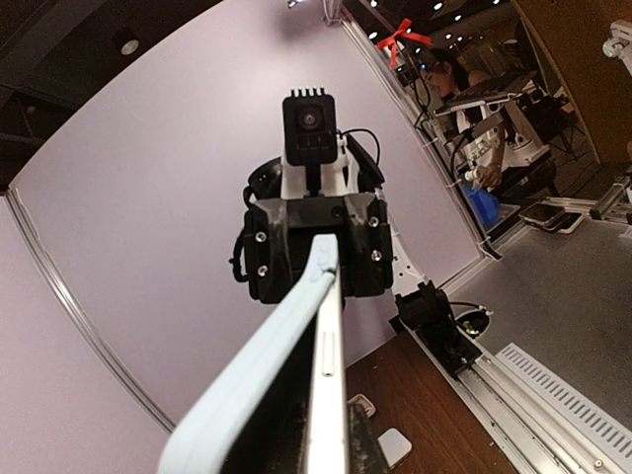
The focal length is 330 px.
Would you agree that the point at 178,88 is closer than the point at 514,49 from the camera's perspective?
Yes

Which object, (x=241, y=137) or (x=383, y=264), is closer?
(x=383, y=264)

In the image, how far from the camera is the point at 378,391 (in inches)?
24.24

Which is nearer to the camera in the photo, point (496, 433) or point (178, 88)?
point (496, 433)

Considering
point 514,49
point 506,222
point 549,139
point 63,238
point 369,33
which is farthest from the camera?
point 549,139

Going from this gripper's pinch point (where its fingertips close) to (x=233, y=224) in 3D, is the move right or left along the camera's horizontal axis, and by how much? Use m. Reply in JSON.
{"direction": "left", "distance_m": 0.215}

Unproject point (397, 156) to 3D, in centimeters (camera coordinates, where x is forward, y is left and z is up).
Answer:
(75.9, -17.1, 21.5)

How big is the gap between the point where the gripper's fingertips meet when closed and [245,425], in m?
0.046

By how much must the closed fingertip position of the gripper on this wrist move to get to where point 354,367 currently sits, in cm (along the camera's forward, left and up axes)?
(65.3, -6.6, -23.0)

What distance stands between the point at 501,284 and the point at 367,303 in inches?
12.26

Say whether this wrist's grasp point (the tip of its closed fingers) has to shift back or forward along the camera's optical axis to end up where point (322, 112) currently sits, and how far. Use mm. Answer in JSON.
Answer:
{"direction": "forward", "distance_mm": 124}

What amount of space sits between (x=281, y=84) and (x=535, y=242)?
0.714m

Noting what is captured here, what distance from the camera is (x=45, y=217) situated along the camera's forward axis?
708mm

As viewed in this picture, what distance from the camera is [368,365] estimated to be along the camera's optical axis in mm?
720

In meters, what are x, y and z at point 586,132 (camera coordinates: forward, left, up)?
(2.244, -2.348, 1.029)

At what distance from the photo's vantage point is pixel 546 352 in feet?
1.389

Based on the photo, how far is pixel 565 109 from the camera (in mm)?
2940

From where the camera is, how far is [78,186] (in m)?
0.706

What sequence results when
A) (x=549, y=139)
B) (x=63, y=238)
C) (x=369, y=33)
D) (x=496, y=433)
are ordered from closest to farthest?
(x=496, y=433), (x=369, y=33), (x=63, y=238), (x=549, y=139)

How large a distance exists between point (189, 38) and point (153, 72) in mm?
124

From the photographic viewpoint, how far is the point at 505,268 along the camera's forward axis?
703 mm

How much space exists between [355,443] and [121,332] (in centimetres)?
92.6

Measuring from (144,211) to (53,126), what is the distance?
2794 millimetres

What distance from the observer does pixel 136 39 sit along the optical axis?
68.90 inches

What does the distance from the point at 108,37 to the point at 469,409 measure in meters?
2.916

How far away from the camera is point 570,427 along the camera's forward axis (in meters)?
0.292

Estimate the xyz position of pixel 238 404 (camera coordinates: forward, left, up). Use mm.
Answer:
(57, 17, -30)
